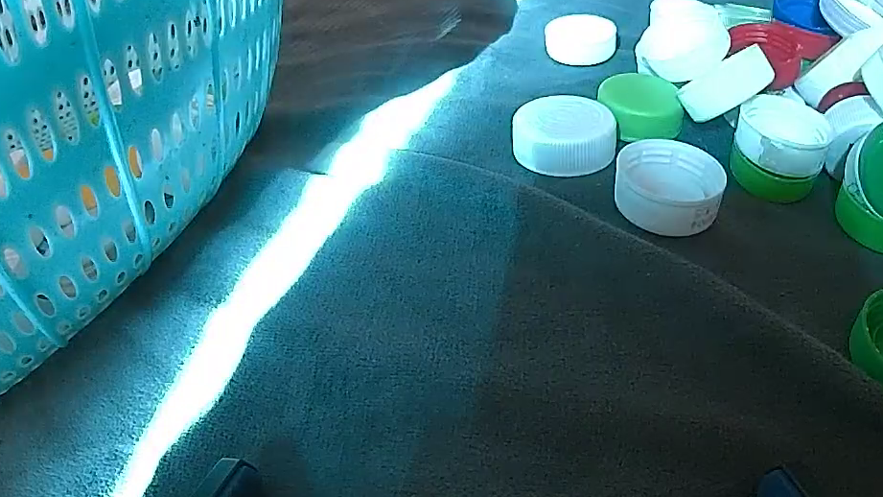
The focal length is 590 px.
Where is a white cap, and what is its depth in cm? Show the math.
Position in the image: (560, 136)
Endpoints: (512, 136), (615, 136)
Apparent size = 615 − 512 = 103 px
Actual size ≈ 3.0 cm
Distance from the camera = focal length × actual size ÷ apparent size = 590 × 3.0 ÷ 103 = 17.2 cm
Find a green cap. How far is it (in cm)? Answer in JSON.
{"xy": [645, 106], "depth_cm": 17.2}
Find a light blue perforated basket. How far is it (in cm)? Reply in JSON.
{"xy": [11, 180], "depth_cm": 8.1}
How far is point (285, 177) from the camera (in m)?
0.17
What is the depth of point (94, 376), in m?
0.12
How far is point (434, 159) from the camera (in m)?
0.17
